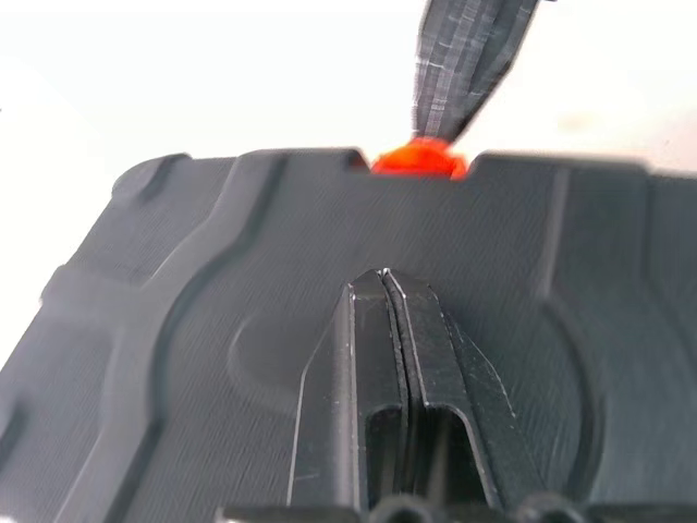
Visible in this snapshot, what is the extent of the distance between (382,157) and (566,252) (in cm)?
6.2

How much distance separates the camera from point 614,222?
0.105m

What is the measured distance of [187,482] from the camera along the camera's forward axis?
0.322 ft

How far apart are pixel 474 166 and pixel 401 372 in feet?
0.267

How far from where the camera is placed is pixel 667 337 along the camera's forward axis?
87 millimetres

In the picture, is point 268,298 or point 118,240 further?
point 118,240

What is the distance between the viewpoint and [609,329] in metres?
0.090

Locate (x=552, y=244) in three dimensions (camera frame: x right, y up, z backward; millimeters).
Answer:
(50, 5, -104)

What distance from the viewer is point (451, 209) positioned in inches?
4.58

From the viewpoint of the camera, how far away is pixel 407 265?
10.8 centimetres

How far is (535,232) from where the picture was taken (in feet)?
0.350

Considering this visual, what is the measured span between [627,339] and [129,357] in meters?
0.127

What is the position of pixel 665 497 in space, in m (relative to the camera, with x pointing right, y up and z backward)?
(0.055, -0.040, -0.073)

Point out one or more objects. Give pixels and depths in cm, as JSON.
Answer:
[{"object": "lid", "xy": [208, 272], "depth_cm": 13.2}]

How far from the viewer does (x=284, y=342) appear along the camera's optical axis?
108 mm

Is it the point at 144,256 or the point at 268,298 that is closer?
the point at 268,298

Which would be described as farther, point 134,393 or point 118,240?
point 118,240
